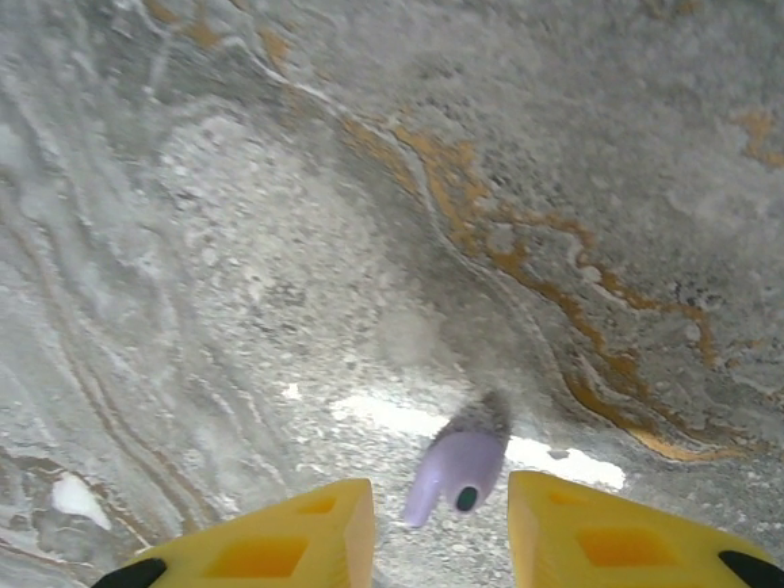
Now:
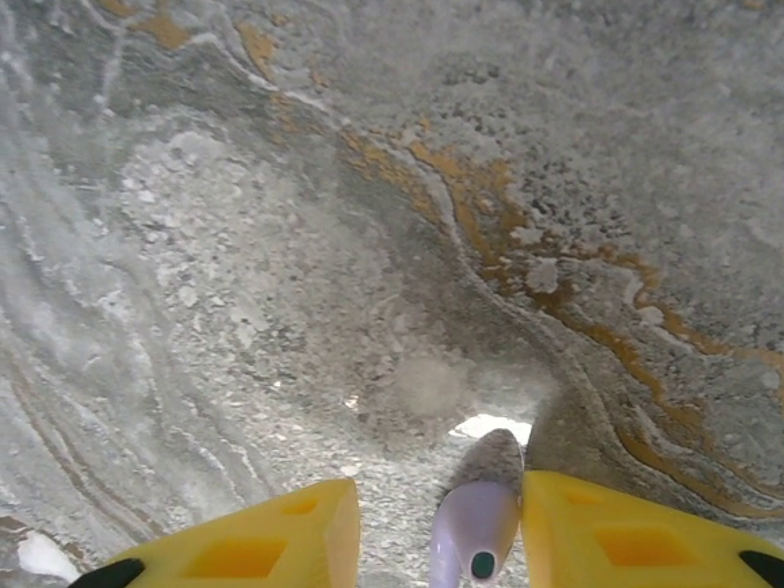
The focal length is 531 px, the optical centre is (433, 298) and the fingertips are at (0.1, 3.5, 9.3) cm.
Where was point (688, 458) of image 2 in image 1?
[626, 404]
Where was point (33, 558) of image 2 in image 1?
[65, 499]
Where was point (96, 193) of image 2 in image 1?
[140, 167]
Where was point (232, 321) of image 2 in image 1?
[245, 279]
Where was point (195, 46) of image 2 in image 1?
[225, 47]
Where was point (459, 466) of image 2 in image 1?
[433, 411]
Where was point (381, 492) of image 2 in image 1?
[365, 435]
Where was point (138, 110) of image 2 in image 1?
[178, 99]
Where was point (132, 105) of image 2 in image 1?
[173, 94]
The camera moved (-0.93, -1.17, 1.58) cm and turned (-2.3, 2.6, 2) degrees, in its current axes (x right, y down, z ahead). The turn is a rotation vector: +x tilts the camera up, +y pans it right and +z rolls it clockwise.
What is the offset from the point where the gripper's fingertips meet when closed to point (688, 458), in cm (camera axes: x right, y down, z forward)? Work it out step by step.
In image 1: (626, 404)
Lens distortion: small
Corrected for the turn = (626, 404) rotated by (2.3, -2.6, -2) degrees = (601, 374)
Disparity in x = 601 − 688 = -87 px
Pixels from centre = 601 − 433 = 168 px
Depth = (focal length × move right − pixels from centre × move ahead) ÷ disparity = (531 × (-0.93) − 168 × 1.58) ÷ (-87) = (-493.83 − 265.44) ÷ (-87) = -759.27 ÷ (-87) = 8.7 cm
Right of the camera = (x − centre x) × depth ÷ focal length = (688 − 433) × 8.7 ÷ 531 = 4.2 cm
Down from the camera = (y − centre y) × depth ÷ focal length = (458 − 298) × 8.7 ÷ 531 = 2.6 cm
From the fingertips = (right, down, depth) − fingertips = (4.2, 2.6, 8.7) − (0.1, 3.5, 9.3) = (4.1, -0.9, -0.6) cm
Between the fingers? maybe
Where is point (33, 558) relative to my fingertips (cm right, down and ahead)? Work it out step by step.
In image 1: (65, 499)
Lens distortion: small
Corrected for the turn = (65, 499) rotated by (2.3, -2.6, -2) degrees = (41, 494)
Disparity in y = 494 − 558 = -64 px
Pixels from centre = 494 − 298 = 196 px
Depth = (focal length × move down − pixels from centre × move ahead) ÷ disparity = (531 × (-1.17) − 196 × 1.58) ÷ (-64) = (-621.27 − 309.68) ÷ (-64) = -930.95 ÷ (-64) = 14.5 cm
Right of the camera ≈ -11.1 cm
Down from the camera ≈ 7.2 cm
From the fingertips = (right, down, depth) − fingertips = (-11.1, 7.2, 14.5) − (0.1, 3.5, 9.3) = (-11.2, 3.7, 5.2) cm
Between the fingers? no
